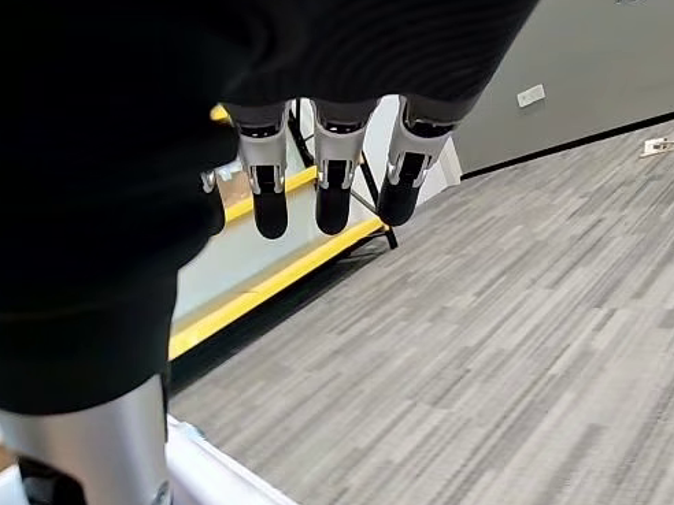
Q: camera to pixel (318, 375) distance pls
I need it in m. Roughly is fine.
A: 1.17 meters
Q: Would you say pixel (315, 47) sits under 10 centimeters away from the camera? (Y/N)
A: Y
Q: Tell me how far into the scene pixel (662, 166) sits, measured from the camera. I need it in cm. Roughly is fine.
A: 167 centimeters
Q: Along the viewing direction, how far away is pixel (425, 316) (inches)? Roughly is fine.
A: 50 inches
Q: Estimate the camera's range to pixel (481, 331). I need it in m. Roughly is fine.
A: 1.07 meters
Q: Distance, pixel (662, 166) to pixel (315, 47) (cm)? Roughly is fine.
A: 200 centimeters
